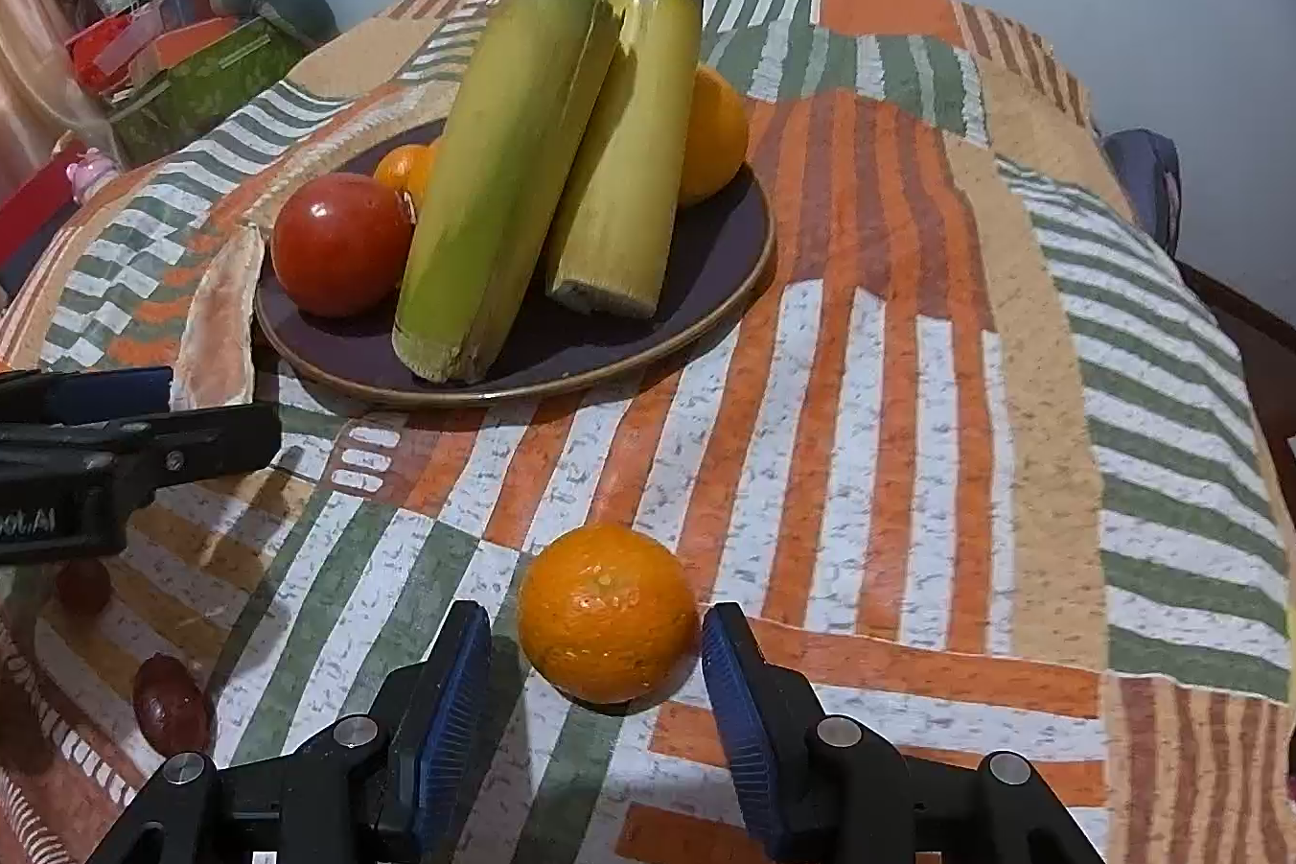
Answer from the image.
Operator: Seen through the front of a slide of this image, which side holds the red tomato at pixel (336, 243), left or right?
Robot: left
Operator: Swinging the camera right or left would put the red tomato at pixel (336, 243) closer to the centre of view. Which is it?
Robot: left
Operator: Suppose someone insists the red tomato at pixel (336, 243) is not farther from the camera than the loose mandarin at pixel (606, 611). Are they wrong or right?
Robot: wrong
